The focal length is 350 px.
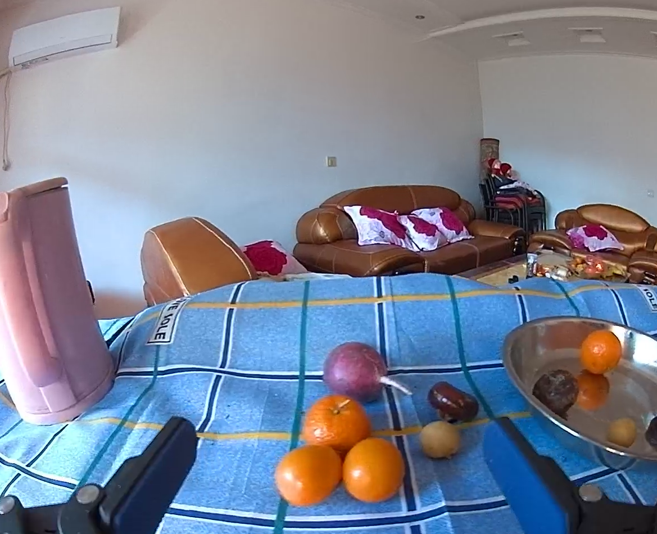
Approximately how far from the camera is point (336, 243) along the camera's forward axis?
8.178ft

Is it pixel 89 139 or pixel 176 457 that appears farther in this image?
pixel 89 139

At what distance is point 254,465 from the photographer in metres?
0.204

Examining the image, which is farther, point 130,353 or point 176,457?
point 130,353

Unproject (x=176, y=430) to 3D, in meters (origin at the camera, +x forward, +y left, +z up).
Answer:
(0.089, 0.047, -0.048)

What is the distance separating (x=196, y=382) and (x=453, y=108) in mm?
4330

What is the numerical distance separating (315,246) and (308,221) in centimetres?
23.6

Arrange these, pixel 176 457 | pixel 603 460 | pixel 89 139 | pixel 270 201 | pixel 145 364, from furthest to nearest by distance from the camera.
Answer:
pixel 270 201
pixel 89 139
pixel 145 364
pixel 603 460
pixel 176 457

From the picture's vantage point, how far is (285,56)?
98.10 inches

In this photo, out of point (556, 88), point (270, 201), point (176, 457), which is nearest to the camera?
point (176, 457)

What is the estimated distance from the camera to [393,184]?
3.303 m

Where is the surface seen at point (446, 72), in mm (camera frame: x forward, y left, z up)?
(3580, -1396, 2460)

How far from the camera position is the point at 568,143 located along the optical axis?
126.50 inches

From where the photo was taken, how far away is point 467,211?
354.6 centimetres

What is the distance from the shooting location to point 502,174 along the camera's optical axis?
3.665 m

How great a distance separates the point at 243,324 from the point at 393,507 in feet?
0.777

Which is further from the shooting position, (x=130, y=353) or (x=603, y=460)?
(x=130, y=353)

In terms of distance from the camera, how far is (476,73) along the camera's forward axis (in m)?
3.914

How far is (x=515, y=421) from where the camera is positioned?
22.0cm

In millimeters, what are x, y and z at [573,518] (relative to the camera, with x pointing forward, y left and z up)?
(46, -55, -53)

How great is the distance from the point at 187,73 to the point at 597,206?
403.4 cm

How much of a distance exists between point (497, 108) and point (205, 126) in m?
3.686

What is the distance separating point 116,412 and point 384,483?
24.6 centimetres
